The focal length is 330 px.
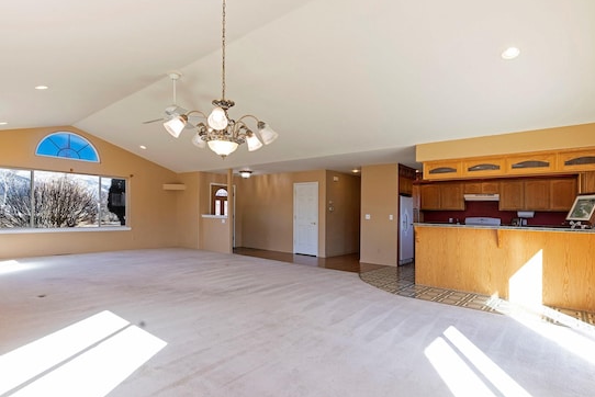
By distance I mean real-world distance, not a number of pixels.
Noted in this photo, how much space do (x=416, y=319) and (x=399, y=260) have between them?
3.92 m

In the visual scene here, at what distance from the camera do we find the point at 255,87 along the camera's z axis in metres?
5.04

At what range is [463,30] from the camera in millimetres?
3372

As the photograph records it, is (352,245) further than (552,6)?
Yes

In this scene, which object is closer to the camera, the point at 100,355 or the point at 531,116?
the point at 100,355

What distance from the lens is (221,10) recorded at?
3.21 metres

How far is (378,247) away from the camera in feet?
25.9

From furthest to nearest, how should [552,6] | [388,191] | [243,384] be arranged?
[388,191] > [552,6] > [243,384]

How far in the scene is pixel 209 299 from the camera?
14.7ft

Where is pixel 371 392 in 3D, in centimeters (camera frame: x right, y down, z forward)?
(51, 135, 230)

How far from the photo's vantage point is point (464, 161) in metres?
5.40

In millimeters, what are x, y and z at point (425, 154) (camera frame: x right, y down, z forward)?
(2171, -757, 5740)

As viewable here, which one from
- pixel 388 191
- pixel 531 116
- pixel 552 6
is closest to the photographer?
pixel 552 6

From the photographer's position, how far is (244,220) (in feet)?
35.9

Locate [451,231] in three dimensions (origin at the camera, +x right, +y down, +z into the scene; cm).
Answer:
(252, 55, 553)

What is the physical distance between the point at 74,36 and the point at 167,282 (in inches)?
149

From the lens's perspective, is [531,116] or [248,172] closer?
[531,116]

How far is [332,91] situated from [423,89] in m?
1.22

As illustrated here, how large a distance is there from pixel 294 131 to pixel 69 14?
3992mm

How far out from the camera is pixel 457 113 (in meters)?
4.73

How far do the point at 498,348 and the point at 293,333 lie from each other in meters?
1.93

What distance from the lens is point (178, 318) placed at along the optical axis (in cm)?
368

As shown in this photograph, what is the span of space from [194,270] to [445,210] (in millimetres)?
5313
